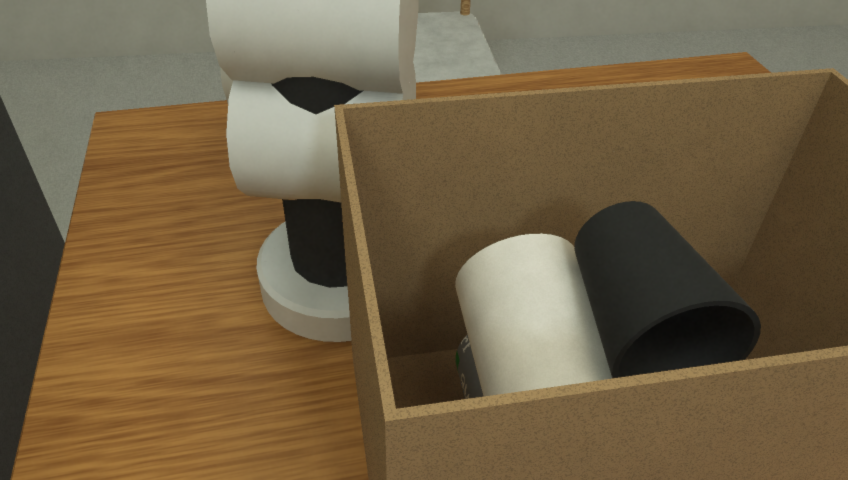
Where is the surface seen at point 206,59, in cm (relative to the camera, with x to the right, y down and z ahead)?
(-85.1, -70.6, 271.8)

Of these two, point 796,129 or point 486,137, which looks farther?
point 796,129

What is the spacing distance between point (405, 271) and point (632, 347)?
165mm

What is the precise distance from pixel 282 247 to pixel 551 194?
0.232m

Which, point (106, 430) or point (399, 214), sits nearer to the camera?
point (399, 214)

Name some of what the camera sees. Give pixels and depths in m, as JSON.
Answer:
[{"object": "cup", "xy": [656, 287], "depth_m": 0.306}]

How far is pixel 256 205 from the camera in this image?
0.655 metres

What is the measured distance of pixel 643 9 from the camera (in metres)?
2.903

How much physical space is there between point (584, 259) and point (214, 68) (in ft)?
8.412

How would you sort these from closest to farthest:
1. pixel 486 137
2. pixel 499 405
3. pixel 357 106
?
pixel 499 405, pixel 357 106, pixel 486 137

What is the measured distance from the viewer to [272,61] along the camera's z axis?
0.406 metres

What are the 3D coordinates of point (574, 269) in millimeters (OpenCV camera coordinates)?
(81, 16, 373)

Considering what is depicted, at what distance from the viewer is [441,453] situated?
0.249 metres

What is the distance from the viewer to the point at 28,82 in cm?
255.8

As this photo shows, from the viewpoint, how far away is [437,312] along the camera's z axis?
497 mm

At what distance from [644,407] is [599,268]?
3.86 inches

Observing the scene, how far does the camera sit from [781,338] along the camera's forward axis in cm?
48.7

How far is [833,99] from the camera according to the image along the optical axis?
416mm
